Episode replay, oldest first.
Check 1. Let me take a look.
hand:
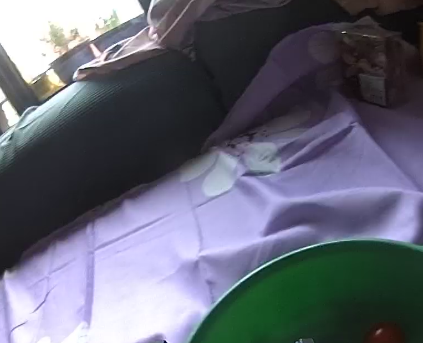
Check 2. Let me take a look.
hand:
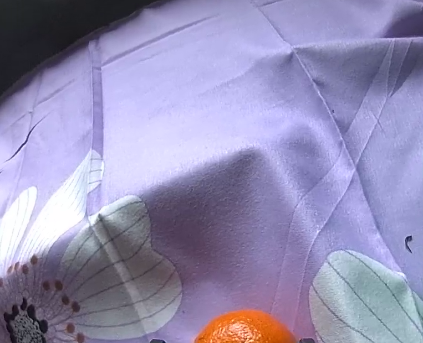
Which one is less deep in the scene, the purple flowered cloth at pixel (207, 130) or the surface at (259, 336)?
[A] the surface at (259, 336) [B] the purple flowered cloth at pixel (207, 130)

A

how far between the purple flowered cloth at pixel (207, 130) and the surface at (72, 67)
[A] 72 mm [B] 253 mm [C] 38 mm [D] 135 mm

B

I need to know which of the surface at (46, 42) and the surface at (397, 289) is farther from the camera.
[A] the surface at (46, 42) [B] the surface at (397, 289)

A

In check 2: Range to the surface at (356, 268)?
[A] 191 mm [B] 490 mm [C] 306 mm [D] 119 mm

D

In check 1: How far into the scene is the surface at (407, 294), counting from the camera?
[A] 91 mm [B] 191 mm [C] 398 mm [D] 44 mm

B

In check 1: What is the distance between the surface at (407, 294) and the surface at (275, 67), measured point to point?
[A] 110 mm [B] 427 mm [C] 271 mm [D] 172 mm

B

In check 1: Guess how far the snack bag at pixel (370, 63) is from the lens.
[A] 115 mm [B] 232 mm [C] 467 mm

C

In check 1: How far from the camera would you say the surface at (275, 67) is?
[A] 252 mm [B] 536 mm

B

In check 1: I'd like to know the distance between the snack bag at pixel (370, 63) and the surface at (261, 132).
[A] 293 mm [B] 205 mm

B

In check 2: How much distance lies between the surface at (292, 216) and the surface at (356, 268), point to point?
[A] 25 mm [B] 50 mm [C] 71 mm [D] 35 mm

D

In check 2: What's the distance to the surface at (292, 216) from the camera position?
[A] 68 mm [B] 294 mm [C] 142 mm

C

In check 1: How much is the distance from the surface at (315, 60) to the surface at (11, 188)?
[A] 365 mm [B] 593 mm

B

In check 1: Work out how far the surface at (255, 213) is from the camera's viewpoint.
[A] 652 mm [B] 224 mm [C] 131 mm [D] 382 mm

D

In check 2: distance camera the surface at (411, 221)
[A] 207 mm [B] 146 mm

B

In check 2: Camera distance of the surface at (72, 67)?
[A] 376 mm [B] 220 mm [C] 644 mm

A

